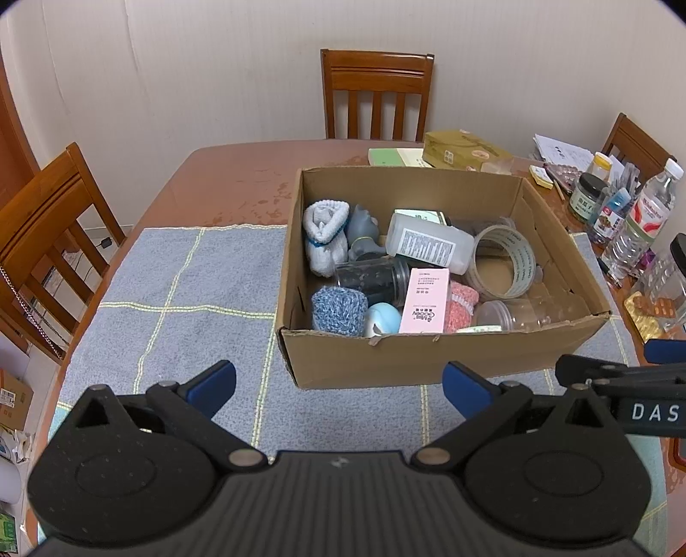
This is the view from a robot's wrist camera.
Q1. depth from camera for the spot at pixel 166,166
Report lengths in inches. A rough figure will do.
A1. 48

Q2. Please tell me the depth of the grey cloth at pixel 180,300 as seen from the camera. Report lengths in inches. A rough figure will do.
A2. 14

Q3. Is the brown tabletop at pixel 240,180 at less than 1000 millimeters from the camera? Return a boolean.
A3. true

